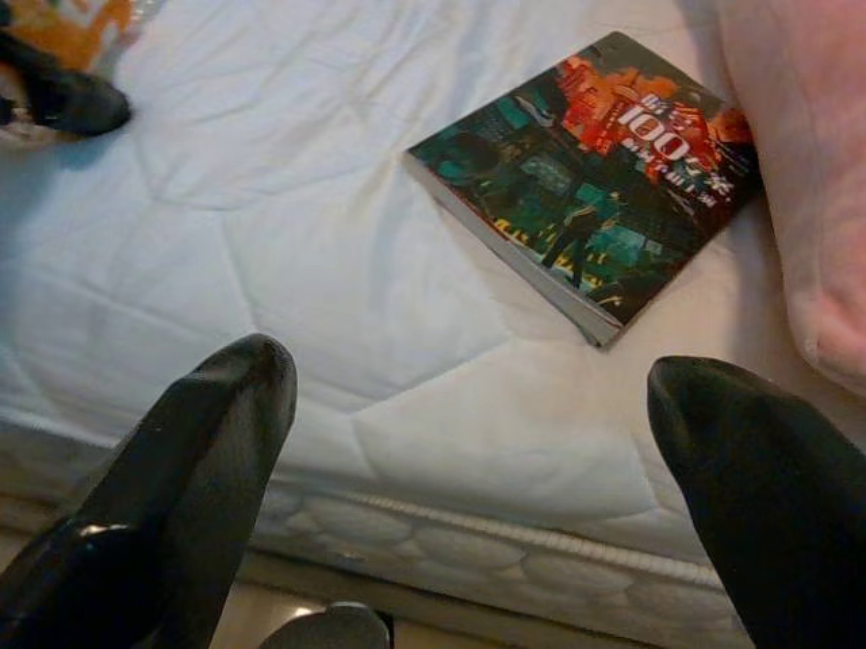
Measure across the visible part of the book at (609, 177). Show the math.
Real size ≈ 13.8 cm
Endpoints: (516, 87), (692, 257)
Size in the image = √((692 - 516)² + (257 - 87)²) = 245 px
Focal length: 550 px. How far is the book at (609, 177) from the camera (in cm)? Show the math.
Depth = focal length × real size / size in the image = 550 × 13.8 / 245 = 31.0 cm
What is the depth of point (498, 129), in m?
0.30
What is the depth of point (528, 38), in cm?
35.3
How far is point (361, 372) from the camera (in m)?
0.25
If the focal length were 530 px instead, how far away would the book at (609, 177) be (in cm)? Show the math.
Depth = focal length × real size / size in the image = 530 × 13.8 / 245 = 29.9 cm
